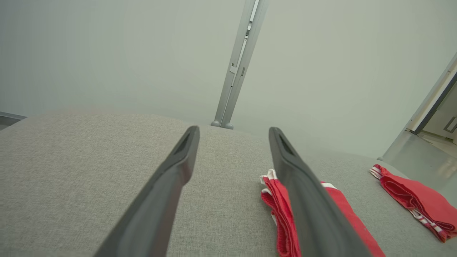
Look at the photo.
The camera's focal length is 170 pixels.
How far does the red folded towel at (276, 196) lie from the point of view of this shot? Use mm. 239
